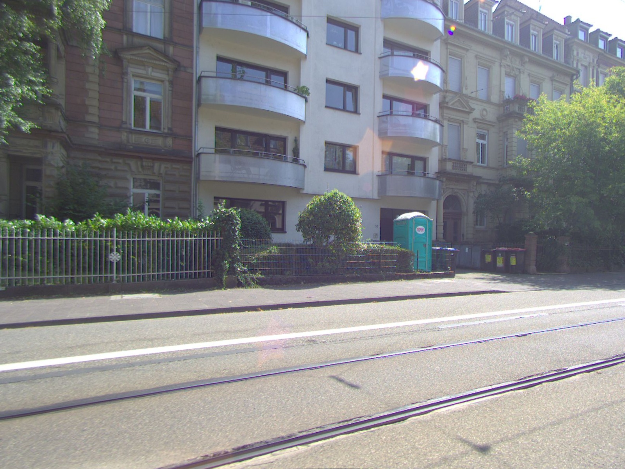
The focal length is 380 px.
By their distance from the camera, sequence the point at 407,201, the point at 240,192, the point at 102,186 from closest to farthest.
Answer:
the point at 102,186 < the point at 240,192 < the point at 407,201

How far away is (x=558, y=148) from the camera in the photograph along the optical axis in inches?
711

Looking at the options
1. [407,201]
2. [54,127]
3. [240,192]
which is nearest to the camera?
[54,127]

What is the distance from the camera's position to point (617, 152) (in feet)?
57.4

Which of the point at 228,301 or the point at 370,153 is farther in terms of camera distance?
the point at 370,153

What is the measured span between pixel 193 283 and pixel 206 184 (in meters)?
6.74

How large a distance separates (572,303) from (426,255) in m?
6.29

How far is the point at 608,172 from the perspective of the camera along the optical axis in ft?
56.4

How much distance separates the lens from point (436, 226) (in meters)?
21.4

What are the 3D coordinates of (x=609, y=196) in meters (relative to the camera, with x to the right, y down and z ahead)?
(13.90, -1.70, 17.12)

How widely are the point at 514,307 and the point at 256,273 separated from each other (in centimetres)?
677

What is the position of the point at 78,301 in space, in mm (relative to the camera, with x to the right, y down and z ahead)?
(-4603, 1267, 7907)

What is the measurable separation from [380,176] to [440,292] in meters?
9.69

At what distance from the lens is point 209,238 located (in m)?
10.8

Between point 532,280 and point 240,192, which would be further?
point 240,192

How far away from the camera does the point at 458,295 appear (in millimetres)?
9909

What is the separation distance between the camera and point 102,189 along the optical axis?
43.7ft

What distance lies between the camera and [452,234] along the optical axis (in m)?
23.4

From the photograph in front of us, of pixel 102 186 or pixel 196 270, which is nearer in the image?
pixel 196 270

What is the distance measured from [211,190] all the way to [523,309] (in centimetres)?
1249

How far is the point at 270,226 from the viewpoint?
58.0 ft

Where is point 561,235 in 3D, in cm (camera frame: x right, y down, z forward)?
(1165, 5, 1723)

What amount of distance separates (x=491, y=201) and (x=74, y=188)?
1870cm
